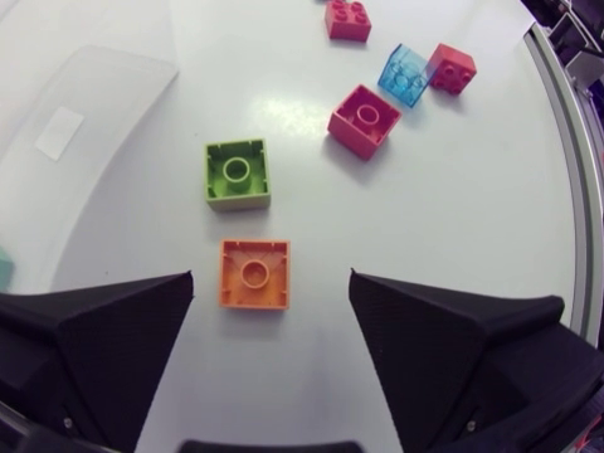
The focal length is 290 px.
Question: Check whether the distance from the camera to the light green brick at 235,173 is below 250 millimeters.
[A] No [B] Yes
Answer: [B]

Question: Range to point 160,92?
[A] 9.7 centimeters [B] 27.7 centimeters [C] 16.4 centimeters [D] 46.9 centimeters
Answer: [C]

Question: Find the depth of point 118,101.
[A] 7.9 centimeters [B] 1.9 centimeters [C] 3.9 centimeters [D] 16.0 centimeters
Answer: [D]

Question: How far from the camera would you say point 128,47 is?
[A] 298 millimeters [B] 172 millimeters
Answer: [B]

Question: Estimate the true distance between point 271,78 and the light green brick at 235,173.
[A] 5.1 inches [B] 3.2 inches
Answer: [B]

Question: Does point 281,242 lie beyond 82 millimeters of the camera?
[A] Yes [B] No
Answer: [A]

